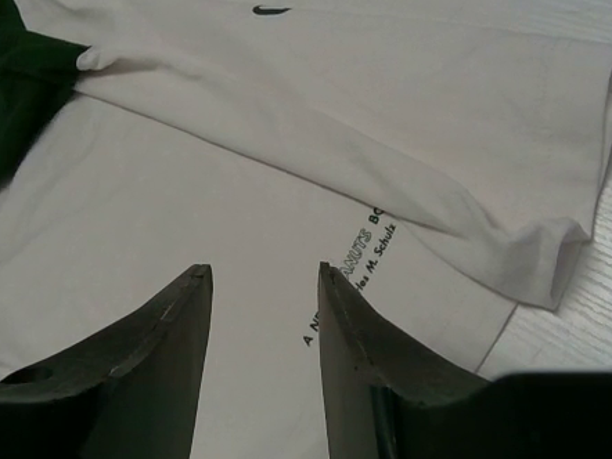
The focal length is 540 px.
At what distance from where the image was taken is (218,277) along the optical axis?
0.31 metres

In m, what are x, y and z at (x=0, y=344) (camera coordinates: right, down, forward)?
(-0.244, 0.093, 0.424)

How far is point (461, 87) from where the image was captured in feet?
0.82

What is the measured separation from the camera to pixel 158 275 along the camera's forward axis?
0.34m

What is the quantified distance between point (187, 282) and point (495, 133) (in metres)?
0.16

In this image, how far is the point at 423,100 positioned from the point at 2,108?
1.366 feet

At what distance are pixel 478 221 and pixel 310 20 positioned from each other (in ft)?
0.55

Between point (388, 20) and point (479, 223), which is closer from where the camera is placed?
point (479, 223)

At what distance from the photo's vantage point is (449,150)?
248 mm

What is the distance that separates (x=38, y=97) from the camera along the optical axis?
0.45 m

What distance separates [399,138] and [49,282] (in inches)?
11.56

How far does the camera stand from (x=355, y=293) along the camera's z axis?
12.1 centimetres

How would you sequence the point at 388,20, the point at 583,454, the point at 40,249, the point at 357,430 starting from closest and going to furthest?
the point at 583,454 < the point at 357,430 < the point at 388,20 < the point at 40,249

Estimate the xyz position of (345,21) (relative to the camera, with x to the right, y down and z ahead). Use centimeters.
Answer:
(2.2, -11.7, 30.2)

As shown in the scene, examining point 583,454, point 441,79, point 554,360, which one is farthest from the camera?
point 441,79

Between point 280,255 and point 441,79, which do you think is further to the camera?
point 280,255

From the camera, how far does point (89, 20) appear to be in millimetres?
467

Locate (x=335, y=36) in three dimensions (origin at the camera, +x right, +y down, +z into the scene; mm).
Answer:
(17, -108, 302)

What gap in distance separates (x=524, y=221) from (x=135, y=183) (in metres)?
0.26

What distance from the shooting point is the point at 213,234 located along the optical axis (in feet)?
1.06

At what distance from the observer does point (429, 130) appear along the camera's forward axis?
25.5 centimetres

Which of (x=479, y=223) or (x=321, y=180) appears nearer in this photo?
(x=479, y=223)

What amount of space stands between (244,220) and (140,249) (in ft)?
0.29
